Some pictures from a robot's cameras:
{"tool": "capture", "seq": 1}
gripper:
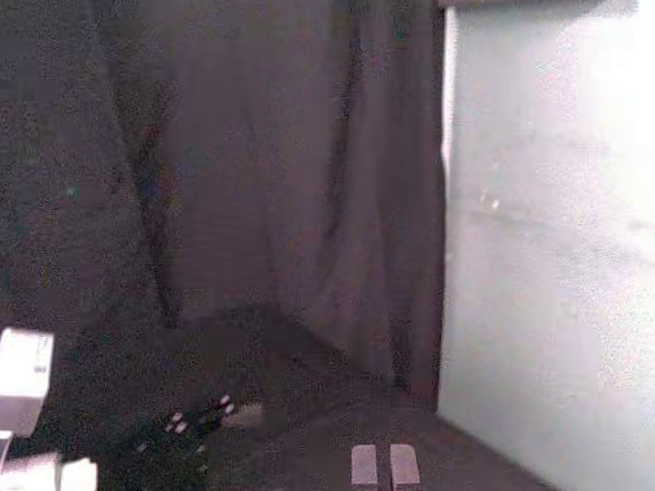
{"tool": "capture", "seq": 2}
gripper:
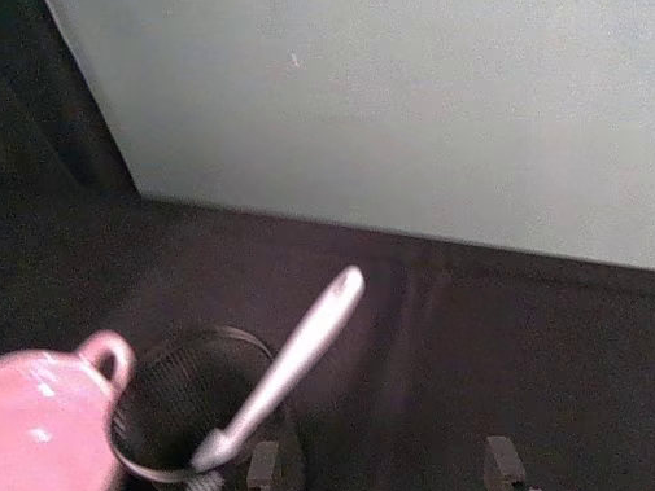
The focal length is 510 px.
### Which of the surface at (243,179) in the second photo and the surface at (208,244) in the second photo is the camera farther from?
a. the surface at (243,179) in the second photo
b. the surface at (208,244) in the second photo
a. the surface at (243,179) in the second photo

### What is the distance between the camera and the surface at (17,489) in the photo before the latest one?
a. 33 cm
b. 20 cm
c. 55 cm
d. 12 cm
a. 33 cm

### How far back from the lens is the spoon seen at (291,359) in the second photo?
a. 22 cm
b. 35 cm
a. 22 cm

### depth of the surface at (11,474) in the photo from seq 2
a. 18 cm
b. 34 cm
b. 34 cm

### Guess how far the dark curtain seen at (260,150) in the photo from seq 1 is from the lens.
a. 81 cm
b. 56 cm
a. 81 cm

